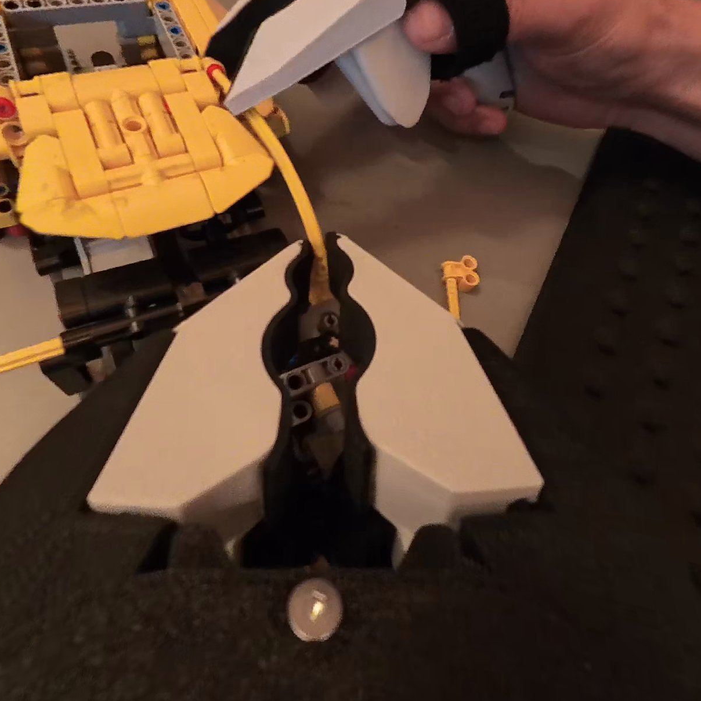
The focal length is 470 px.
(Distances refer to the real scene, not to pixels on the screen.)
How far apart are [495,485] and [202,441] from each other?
1.72 inches

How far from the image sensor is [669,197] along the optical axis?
244 mm

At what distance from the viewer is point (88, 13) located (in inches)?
6.46

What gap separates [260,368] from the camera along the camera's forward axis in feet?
0.283

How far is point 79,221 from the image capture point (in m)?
0.114

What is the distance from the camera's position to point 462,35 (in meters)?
0.149

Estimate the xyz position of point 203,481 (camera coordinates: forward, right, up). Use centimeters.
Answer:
(6.9, -2.1, -1.8)

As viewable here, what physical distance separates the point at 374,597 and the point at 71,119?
0.461 feet

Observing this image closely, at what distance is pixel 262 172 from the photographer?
13.2cm

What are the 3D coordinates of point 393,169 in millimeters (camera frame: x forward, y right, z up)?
(232, 21, 96)

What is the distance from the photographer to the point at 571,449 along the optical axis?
0.077m

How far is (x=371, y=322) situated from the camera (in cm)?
9.8

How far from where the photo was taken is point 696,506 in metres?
0.182

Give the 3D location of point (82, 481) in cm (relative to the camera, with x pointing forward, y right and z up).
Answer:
(6.8, -3.8, -1.8)

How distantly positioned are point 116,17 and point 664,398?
0.270m
